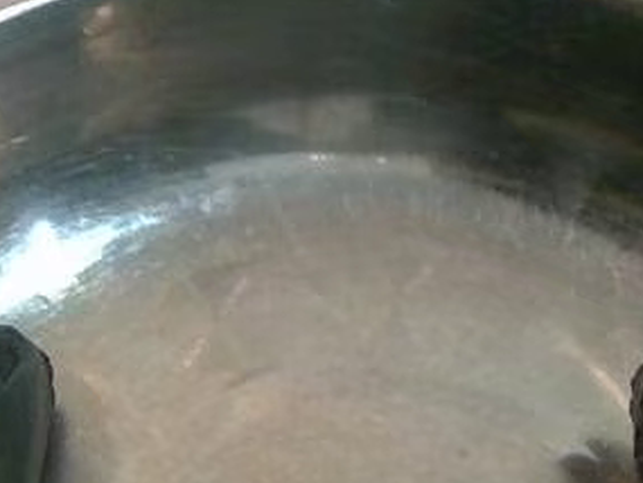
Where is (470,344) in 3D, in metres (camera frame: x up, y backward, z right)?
(-0.013, -0.118, 0.019)

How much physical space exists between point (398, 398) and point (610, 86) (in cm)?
4.6

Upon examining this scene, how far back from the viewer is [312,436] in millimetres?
110

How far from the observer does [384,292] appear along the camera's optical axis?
12.0 centimetres

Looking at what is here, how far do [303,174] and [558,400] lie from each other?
0.144 feet

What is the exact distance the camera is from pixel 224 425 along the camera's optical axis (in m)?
0.110

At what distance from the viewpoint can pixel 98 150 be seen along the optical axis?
0.113 metres

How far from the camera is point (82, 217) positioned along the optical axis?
115 millimetres

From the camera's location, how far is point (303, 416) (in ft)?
0.365

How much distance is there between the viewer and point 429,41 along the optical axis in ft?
0.380

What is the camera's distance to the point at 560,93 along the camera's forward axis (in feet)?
0.389

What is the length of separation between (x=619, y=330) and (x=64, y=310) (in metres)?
0.071

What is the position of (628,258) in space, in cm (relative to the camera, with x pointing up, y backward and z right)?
(-0.2, -12.3, 4.0)

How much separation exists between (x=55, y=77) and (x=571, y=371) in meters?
0.073

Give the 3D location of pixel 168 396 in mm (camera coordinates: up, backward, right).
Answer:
(-19, -111, -19)

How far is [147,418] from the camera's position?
109mm

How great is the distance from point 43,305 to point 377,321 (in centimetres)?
4.3
